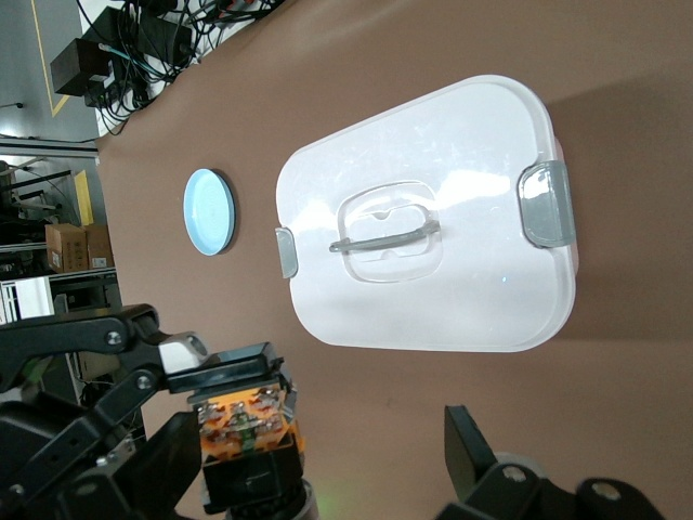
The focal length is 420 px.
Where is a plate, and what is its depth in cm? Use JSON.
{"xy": [208, 200], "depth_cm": 89.9}
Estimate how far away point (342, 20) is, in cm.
62.1
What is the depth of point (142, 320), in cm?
15.6
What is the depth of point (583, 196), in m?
0.443
